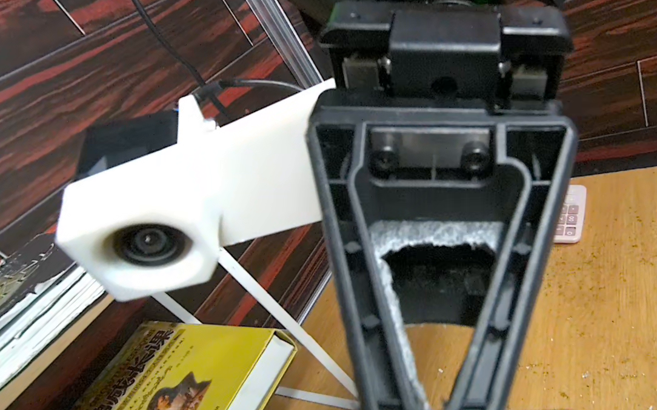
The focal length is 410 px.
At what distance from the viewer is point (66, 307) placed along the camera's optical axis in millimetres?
340

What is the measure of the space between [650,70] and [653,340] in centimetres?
35.8

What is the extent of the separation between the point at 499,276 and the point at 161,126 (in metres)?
0.107

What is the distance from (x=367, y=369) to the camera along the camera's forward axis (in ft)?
0.251

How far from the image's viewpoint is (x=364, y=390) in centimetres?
7.5

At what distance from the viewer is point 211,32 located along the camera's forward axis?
0.745 metres

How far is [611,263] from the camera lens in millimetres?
457

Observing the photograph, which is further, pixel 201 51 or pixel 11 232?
pixel 201 51

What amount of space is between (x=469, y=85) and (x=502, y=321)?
5.5cm

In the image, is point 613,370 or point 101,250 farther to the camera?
point 613,370

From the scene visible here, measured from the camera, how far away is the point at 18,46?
57.1 cm

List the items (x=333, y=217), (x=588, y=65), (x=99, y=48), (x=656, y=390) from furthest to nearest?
(x=99, y=48) → (x=588, y=65) → (x=656, y=390) → (x=333, y=217)

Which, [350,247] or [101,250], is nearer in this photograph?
[350,247]

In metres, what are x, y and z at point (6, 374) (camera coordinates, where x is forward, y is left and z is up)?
(0.318, 0.191, -0.100)

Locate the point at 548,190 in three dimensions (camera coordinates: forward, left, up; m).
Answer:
(0.083, -0.049, 0.003)

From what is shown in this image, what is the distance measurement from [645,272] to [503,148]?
49.1cm

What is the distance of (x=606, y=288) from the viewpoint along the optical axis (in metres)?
0.439

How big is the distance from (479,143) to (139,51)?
2.171ft

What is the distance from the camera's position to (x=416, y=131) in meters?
0.095

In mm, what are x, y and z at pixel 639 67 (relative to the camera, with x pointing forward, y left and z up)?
(489, -439, 187)

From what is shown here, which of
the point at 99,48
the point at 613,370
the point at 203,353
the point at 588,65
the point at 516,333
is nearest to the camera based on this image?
the point at 516,333

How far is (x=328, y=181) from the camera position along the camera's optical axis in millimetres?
96

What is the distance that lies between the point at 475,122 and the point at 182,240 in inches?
3.58
